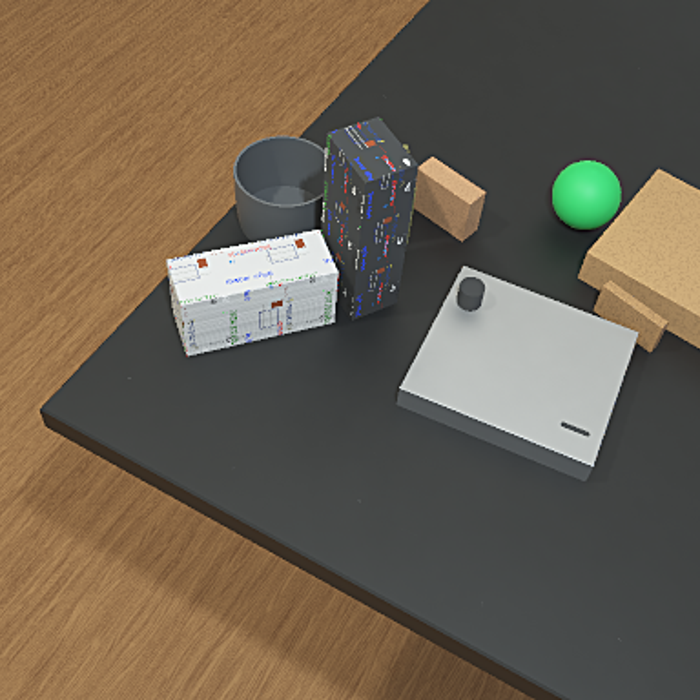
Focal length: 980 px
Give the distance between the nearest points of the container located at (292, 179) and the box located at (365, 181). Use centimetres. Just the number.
3
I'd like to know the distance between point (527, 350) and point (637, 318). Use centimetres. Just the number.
11
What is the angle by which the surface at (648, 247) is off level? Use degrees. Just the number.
0
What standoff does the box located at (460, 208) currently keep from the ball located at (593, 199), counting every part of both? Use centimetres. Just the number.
7
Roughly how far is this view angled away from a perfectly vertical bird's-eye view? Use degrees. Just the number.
37
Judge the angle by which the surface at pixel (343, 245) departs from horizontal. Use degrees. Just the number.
90
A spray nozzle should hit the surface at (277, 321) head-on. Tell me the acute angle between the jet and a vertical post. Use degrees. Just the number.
90
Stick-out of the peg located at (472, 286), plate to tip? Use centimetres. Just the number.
2
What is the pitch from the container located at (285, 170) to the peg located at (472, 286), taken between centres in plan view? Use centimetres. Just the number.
20
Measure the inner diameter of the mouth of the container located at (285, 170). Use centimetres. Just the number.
9
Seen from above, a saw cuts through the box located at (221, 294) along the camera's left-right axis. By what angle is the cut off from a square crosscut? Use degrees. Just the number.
66
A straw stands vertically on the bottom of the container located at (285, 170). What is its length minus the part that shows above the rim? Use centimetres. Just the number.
6
